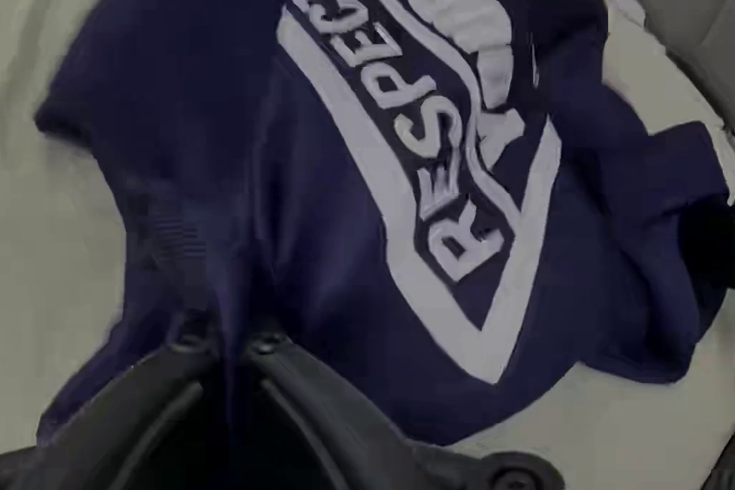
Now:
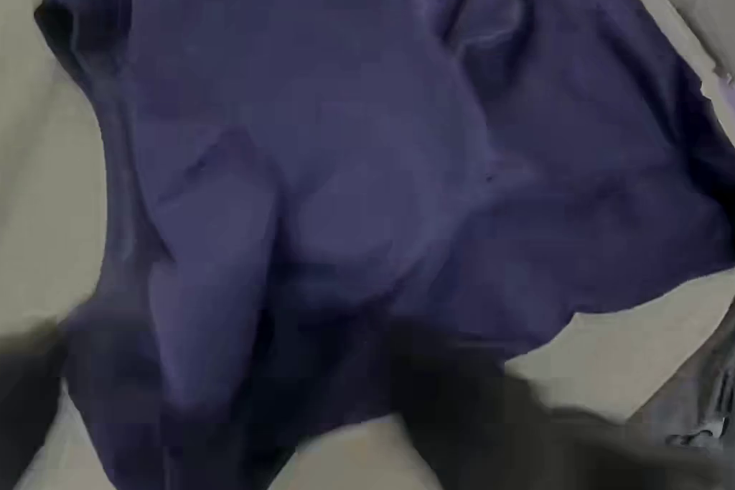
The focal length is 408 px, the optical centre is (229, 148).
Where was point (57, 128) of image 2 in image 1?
out of view
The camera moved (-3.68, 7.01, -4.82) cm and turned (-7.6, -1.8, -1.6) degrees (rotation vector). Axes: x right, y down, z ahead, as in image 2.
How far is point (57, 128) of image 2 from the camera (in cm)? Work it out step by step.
In image 1: out of view, so can't triangulate
Depth ~ 19.9 cm
